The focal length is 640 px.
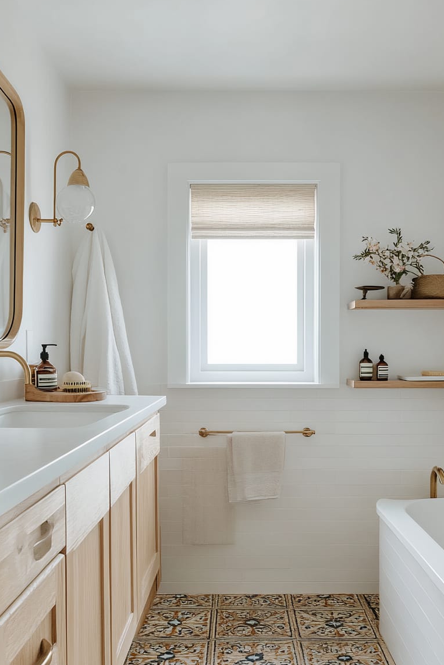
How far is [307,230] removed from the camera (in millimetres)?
3206

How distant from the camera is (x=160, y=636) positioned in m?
2.63

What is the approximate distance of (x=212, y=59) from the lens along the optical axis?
2.89 meters

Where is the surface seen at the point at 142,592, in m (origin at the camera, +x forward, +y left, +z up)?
(2.36, 0.30, -0.98)

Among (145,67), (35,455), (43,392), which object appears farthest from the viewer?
(145,67)

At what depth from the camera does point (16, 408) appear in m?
2.16

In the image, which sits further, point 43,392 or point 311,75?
point 311,75

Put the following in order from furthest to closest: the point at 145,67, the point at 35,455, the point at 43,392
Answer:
the point at 145,67 > the point at 43,392 > the point at 35,455

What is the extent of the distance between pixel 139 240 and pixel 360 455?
1.53 meters

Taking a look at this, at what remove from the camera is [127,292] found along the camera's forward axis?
319cm

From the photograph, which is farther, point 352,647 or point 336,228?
point 336,228

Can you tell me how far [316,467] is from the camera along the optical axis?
124 inches

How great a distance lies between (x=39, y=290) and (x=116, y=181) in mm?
791

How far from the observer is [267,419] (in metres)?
3.15

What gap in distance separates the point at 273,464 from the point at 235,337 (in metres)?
0.67

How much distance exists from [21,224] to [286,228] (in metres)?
1.32

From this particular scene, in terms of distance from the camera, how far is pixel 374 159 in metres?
3.21

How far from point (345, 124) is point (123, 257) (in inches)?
50.4

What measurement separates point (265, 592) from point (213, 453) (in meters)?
0.75

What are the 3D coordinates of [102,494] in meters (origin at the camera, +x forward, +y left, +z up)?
(1.67, 0.32, -0.43)

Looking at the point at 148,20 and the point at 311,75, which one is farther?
the point at 311,75

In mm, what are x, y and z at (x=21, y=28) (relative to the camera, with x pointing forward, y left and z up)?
(2548, 774, 1173)

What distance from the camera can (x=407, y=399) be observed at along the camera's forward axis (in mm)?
3155
